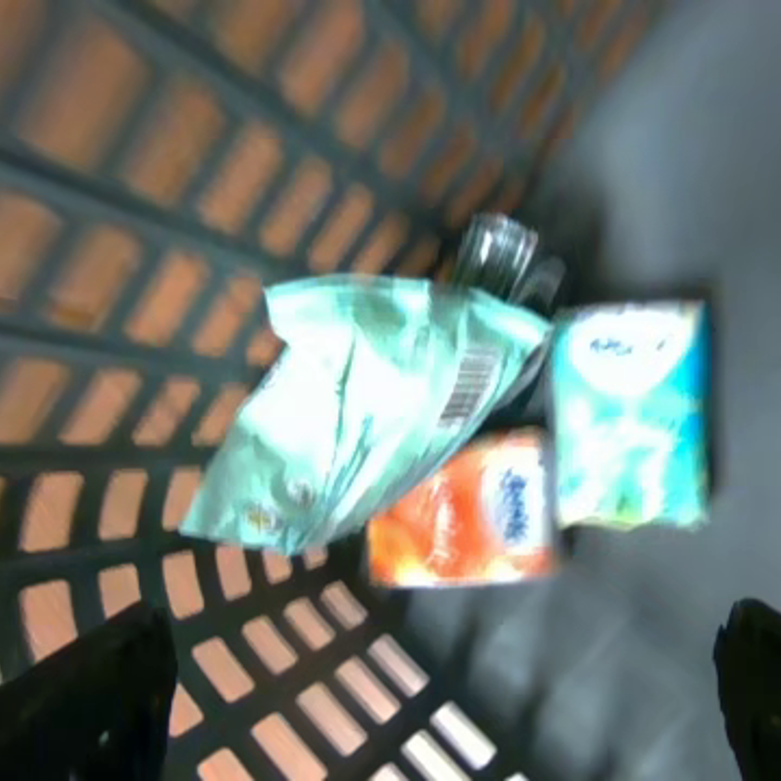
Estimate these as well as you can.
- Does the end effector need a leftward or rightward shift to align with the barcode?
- Right.
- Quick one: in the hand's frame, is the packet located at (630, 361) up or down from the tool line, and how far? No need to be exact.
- Down: 1 in.
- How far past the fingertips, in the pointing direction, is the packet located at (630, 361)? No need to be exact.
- 6 in.
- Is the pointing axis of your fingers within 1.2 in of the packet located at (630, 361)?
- No.
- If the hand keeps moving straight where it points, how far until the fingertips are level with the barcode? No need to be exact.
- 5 in.
